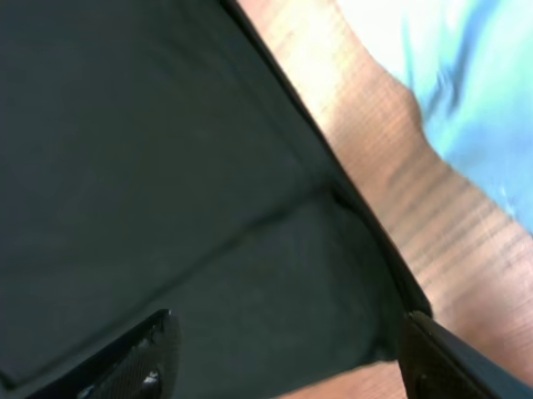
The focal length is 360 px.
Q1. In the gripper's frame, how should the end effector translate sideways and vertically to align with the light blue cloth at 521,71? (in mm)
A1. Right by 108 millimeters; up by 56 millimeters.

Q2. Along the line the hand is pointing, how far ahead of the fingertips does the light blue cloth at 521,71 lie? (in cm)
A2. ~10.5 centimeters.

